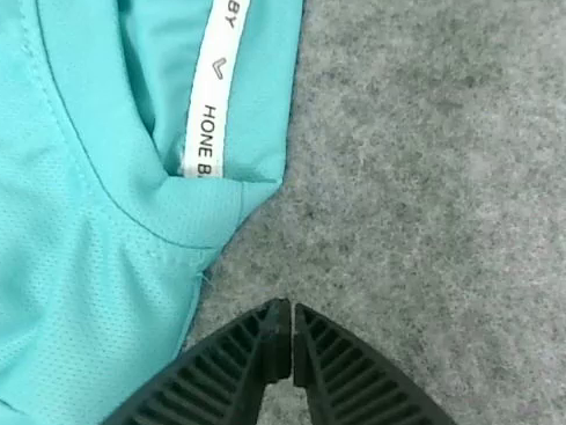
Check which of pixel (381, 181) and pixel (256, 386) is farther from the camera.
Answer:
pixel (381, 181)
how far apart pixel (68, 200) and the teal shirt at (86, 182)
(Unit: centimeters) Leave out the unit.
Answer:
0.7
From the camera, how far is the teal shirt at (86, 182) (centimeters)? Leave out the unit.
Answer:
13.4
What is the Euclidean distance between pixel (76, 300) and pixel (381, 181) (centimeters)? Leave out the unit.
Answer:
8.2
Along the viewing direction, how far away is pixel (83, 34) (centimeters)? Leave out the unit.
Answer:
14.1
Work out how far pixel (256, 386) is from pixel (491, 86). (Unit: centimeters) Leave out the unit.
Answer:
10.2
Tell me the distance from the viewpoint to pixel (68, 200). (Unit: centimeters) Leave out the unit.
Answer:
13.6
